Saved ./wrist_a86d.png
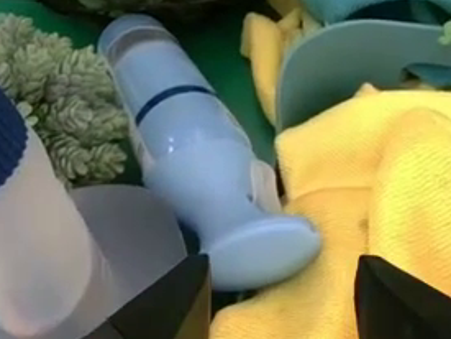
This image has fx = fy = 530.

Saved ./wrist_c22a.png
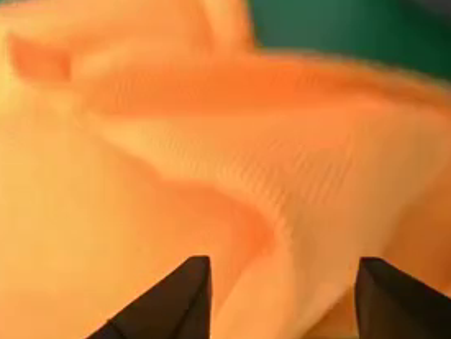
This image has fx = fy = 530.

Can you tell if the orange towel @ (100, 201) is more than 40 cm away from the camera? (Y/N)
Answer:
N.
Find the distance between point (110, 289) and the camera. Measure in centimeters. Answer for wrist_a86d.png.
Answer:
18.0
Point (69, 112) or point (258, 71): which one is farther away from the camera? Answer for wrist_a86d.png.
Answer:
point (258, 71)
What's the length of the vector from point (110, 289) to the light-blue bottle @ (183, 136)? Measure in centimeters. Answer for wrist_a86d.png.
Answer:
10.7
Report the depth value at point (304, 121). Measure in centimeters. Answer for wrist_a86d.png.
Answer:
29.3
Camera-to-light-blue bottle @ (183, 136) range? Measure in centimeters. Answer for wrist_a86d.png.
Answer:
26.8
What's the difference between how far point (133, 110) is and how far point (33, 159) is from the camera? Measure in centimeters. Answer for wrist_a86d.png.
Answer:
16.7
